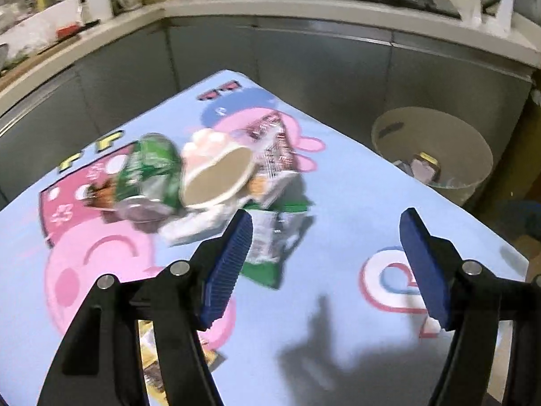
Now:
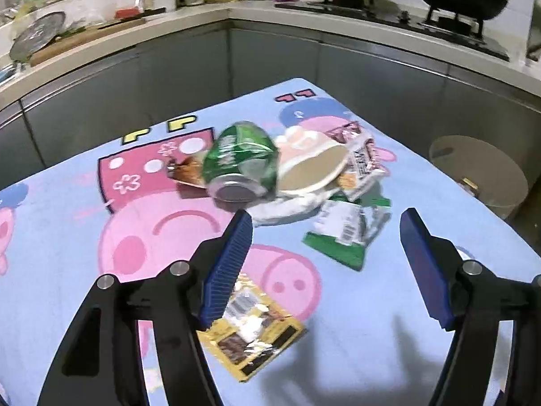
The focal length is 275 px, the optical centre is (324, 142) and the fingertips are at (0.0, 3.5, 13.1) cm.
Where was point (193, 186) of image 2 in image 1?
[109, 210]
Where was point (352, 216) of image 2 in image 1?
[263, 227]
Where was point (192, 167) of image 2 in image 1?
[110, 190]
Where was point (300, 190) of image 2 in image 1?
[207, 202]
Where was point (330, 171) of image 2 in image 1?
[238, 176]
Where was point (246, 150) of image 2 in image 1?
[150, 166]
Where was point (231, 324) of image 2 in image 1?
[153, 352]
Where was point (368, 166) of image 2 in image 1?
[277, 167]
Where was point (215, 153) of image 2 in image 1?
[125, 173]
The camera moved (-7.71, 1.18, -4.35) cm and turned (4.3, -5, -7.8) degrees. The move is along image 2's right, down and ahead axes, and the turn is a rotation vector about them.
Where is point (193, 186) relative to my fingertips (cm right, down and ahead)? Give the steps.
Match in image 1: (109, 210)
Lens distortion: too large to triangulate
Estimated depth ≈ 28.9 cm
Right of the camera ≈ -15.3 cm
Down from the camera ≈ 5.0 cm
Offset = (right, down, depth) - fingertips = (-15.3, 5.0, 28.9) - (0.0, 3.5, 13.1) = (-15.3, 1.5, 15.8) cm
Is that point where the fingertips would close? no
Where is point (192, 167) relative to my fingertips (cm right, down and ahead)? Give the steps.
Match in image 1: (110, 190)
Lens distortion: too large to triangulate
Estimated depth ≈ 30.9 cm
Right of the camera ≈ -16.3 cm
Down from the camera ≈ 3.1 cm
Offset = (right, down, depth) - fingertips = (-16.3, 3.1, 30.9) - (0.0, 3.5, 13.1) = (-16.3, -0.4, 17.8) cm
Is that point where the fingertips would close? no
